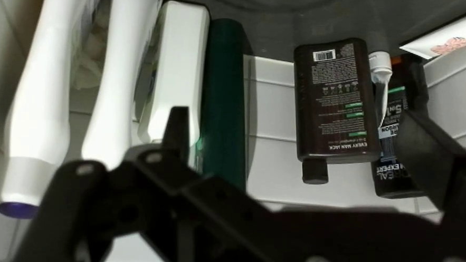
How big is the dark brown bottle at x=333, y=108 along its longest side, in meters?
Roughly 0.138 m at its longest.
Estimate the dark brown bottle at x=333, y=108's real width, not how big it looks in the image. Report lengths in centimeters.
Around 8.5 cm across.
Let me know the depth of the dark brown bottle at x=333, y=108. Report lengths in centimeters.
It's 41.9 cm away.
